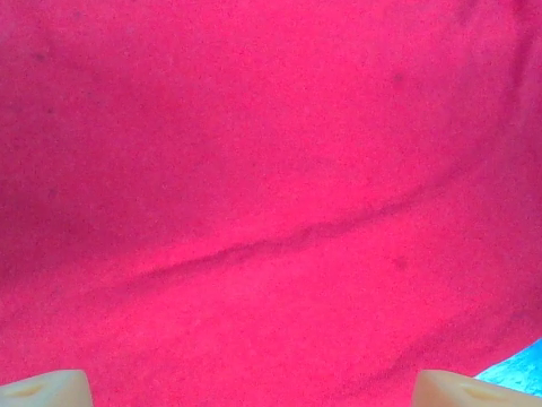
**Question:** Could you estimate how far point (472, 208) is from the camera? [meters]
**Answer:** 0.280 m

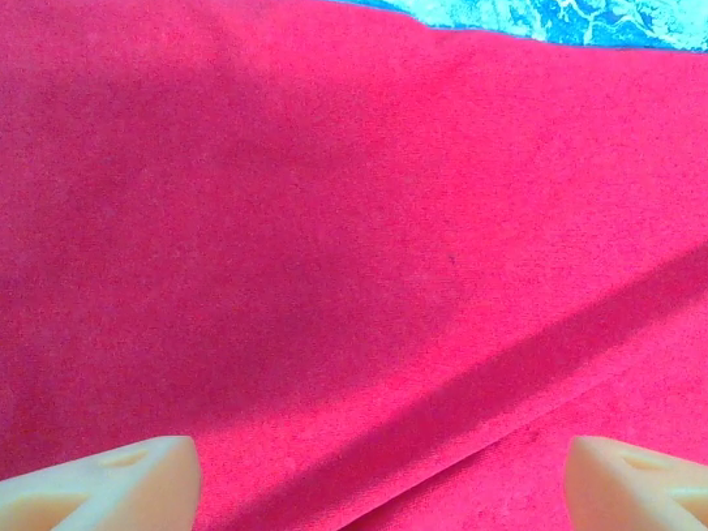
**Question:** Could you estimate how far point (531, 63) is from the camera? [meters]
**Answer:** 0.156 m

